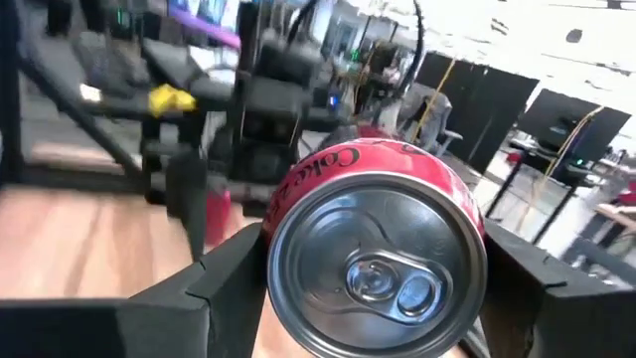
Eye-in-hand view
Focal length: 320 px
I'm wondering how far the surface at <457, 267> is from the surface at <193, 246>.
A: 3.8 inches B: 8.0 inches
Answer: B: 8.0 inches
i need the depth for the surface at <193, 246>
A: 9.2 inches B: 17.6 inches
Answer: A: 9.2 inches
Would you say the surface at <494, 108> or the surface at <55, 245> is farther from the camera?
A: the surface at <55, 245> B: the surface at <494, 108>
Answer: B: the surface at <494, 108>
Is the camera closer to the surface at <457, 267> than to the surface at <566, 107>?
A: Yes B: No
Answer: A: Yes
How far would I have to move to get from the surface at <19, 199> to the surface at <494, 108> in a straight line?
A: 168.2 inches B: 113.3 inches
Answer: A: 168.2 inches
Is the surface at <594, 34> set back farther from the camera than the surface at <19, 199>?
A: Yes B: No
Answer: A: Yes
